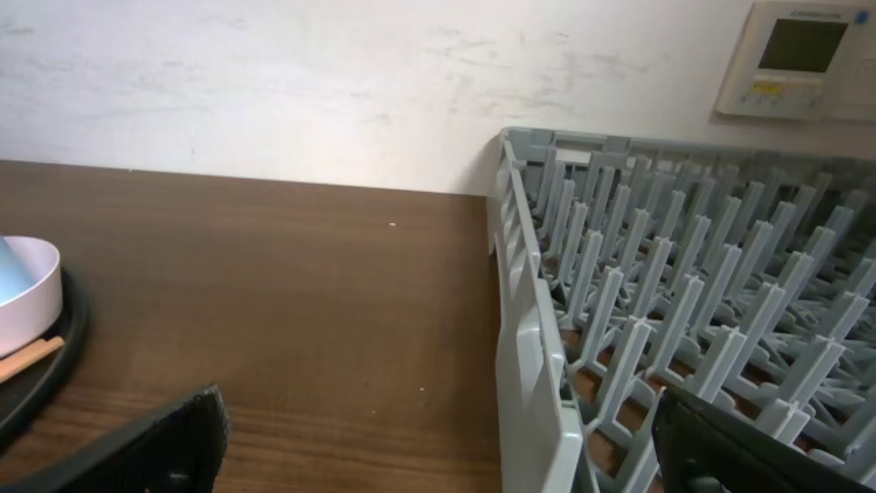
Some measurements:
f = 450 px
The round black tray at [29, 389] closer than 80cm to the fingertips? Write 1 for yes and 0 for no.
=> 1
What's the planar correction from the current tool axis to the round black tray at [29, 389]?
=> left by 26.9cm, down by 13.7cm
